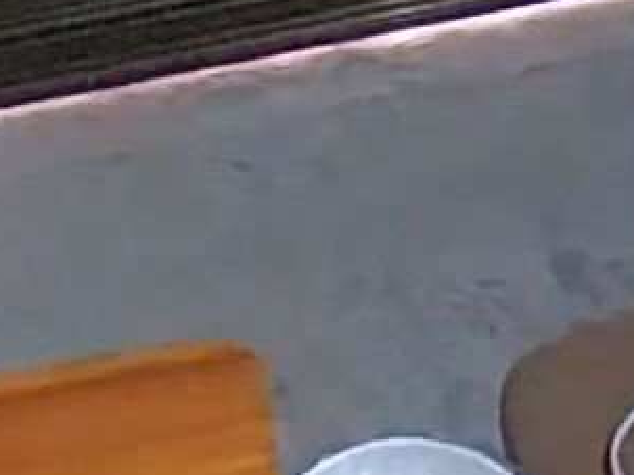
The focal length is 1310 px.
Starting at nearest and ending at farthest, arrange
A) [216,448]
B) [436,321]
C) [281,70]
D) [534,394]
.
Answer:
[216,448], [534,394], [436,321], [281,70]

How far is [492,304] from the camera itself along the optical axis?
5.046 feet

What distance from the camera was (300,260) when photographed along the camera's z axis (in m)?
1.710

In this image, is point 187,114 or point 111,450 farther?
point 187,114

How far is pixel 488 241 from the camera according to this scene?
1.602 meters

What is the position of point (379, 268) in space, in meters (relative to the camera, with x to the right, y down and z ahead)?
(0.078, 0.039, 1.627)

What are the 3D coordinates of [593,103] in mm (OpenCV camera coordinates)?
(343, -166, 1608)

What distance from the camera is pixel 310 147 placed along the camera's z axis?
65.37 inches

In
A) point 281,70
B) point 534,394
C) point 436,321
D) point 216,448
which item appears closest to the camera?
point 216,448

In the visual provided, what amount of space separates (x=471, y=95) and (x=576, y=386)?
2.653 feet

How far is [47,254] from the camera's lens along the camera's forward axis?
66.89 inches

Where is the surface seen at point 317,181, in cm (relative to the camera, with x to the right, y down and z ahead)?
(0.0, -7.1, 164.0)

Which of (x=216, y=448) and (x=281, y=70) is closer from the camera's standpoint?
(x=216, y=448)

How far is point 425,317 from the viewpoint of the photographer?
1.589 m

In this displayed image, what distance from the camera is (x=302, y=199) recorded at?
5.423 feet

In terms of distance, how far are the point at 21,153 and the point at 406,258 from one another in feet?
1.734

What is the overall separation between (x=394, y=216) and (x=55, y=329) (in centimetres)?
49.3

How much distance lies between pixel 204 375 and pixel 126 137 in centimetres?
124.8

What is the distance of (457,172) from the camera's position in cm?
164.5

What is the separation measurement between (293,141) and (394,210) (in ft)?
0.519

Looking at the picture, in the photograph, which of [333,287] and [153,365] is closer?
[153,365]

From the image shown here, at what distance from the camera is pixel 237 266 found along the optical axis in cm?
172.4

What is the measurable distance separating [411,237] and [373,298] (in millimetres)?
87
